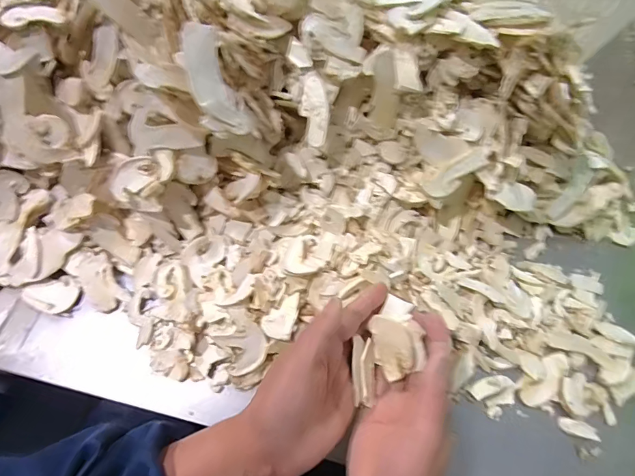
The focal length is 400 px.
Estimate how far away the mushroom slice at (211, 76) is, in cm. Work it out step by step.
Endpoints: (186, 22), (238, 134)
Actual size ≈ 11.9 cm
Apparent size = sqrt((238 - 186)^2 + (134 - 22)^2) = 123 px
Depth = focal length * actual size / apparent size = 400 * 11.9 / 123 = 38.7 cm
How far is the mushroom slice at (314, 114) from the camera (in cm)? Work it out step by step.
Endpoints: (314, 70), (314, 147)
Actual size ≈ 8.6 cm
Apparent size = 147 - 70 = 77 px
Depth = focal length * actual size / apparent size = 400 * 8.6 / 77 = 44.7 cm
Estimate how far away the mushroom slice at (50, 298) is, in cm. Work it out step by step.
Endpoints: (24, 302), (80, 287)
Actual size ≈ 6.3 cm
Apparent size = sqrt((80 - 24)^2 + (302 - 287)^2) = 58 px
Depth = focal length * actual size / apparent size = 400 * 6.3 / 58 = 43.4 cm
